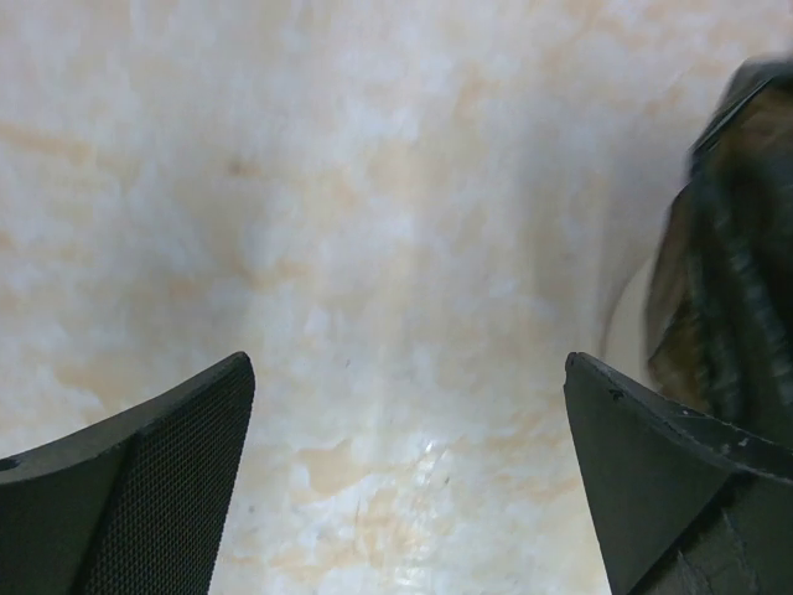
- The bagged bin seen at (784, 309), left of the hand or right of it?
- right
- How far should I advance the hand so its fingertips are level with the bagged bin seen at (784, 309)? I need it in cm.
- 3.3 centimeters in the pointing direction.
